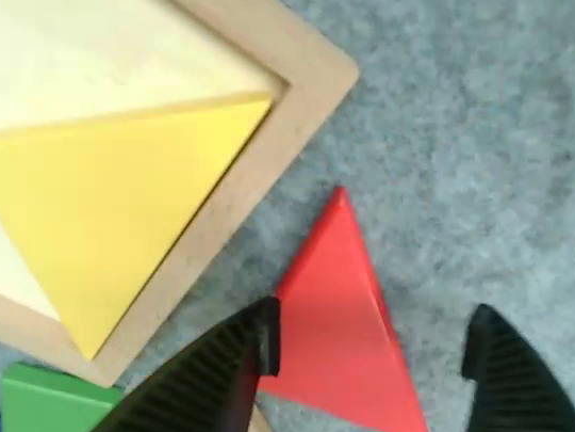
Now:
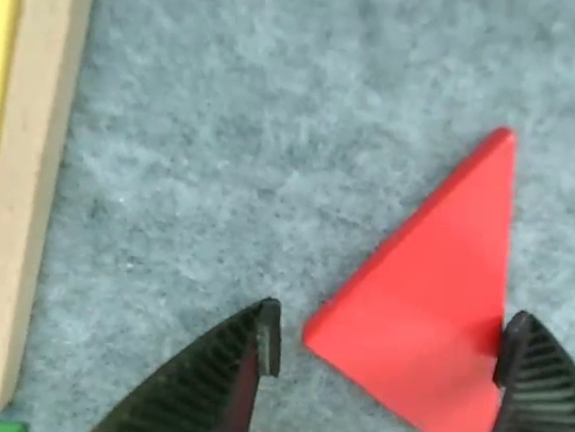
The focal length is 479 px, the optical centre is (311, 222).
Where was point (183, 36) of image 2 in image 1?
[389, 162]
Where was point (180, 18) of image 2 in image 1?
[394, 148]
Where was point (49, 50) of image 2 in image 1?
[278, 158]
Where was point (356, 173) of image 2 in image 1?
[481, 299]
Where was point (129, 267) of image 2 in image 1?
hidden
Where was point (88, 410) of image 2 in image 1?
hidden
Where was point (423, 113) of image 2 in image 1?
[558, 275]
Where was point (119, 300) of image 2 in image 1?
hidden
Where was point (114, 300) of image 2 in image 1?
hidden
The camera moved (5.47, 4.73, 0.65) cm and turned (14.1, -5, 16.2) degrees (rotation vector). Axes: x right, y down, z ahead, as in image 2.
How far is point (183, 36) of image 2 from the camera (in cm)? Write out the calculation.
In image 1: (389, 162)
Lens distortion: small
Corrected for the turn = (389, 162) rotated by (-14.1, 5, -16.2) degrees = (428, 253)
Shift in x = 428 − 183 = 245 px
Pixels from centre = 428 − 311 = 117 px
Depth = (focal length × move right − pixels from centre × move ahead) ÷ shift = (479 × 5.47 − 117 × 0.65) ÷ 245 = (2620.13 − 76.05) ÷ 245 = 2544.08 ÷ 245 = 10.4 cm
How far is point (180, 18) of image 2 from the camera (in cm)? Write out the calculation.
In image 1: (394, 148)
Lens distortion: small
Corrected for the turn = (394, 148) rotated by (-14.1, 5, -16.2) degrees = (428, 239)
Shift in x = 428 − 180 = 248 px
Pixels from centre = 428 − 311 = 117 px
Depth = (focal length × move right − pixels from centre × move ahead) ÷ shift = (479 × 5.47 − 117 × 0.65) ÷ 248 = (2620.13 − 76.05) ÷ 248 = 2544.08 ÷ 248 = 10.3 cm
